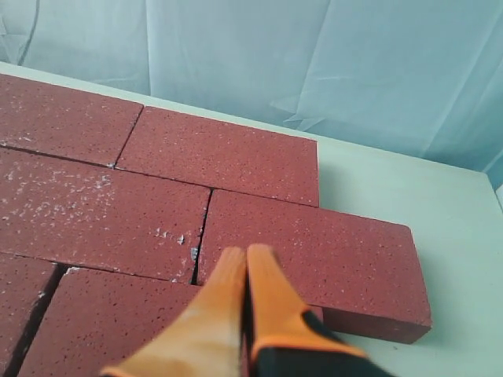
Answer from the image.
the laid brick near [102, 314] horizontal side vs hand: left
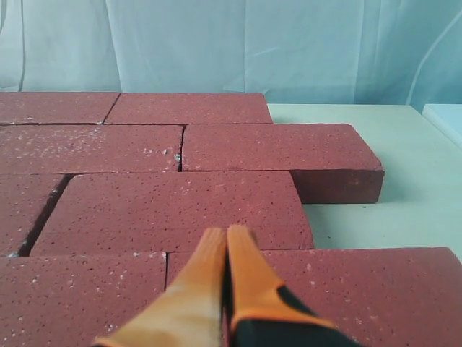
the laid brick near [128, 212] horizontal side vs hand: left
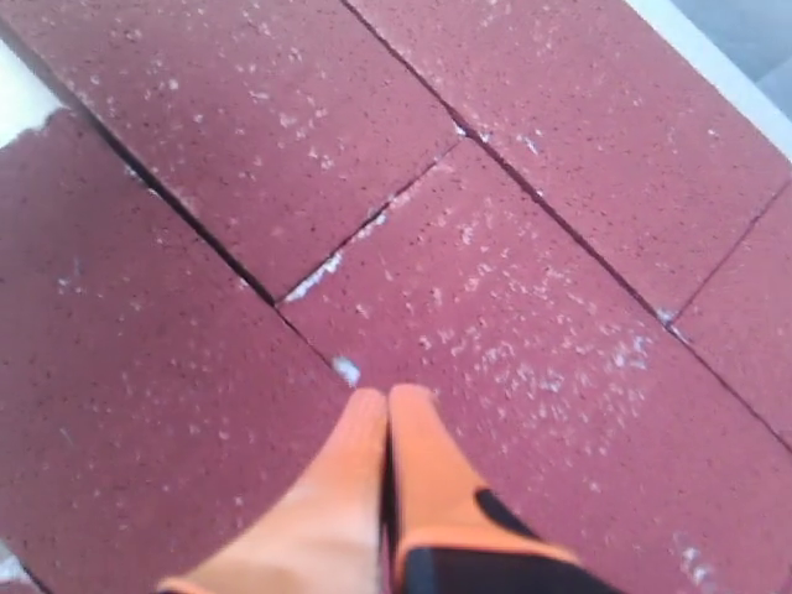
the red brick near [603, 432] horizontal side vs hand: right
